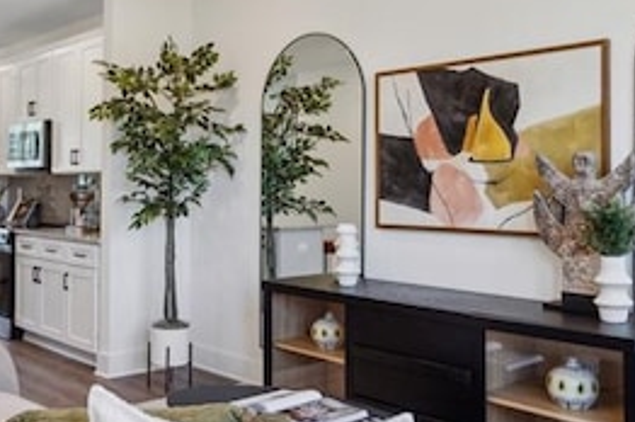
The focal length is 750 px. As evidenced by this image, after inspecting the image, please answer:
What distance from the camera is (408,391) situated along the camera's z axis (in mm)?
3200

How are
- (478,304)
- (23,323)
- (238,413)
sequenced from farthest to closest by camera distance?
(23,323) → (478,304) → (238,413)

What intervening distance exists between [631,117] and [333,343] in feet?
5.56

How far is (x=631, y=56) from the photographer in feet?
9.92

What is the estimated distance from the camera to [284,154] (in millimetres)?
4428

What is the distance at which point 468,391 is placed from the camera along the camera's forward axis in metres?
2.98

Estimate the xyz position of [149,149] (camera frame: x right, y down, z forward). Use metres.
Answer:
(-1.04, -0.38, 4.51)

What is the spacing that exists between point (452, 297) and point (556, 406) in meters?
0.68

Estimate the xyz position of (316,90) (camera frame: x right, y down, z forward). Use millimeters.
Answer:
(-16, -687, 4239)

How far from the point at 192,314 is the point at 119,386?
737 millimetres

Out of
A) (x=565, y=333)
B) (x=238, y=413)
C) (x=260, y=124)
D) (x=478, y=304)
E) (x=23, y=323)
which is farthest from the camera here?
(x=23, y=323)

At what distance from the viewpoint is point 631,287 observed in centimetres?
288

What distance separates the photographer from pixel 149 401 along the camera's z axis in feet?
13.8

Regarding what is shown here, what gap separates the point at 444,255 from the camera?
12.0 ft

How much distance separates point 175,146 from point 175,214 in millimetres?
430

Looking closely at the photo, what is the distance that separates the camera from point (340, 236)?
3831 mm

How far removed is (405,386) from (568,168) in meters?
1.14

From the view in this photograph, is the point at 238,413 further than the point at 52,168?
No

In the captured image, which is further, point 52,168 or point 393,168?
point 52,168

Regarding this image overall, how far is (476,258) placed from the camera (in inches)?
139

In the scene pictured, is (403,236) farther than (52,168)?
No

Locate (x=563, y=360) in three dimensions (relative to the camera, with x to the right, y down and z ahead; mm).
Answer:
(930, 564, 2963)

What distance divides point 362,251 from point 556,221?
3.84ft
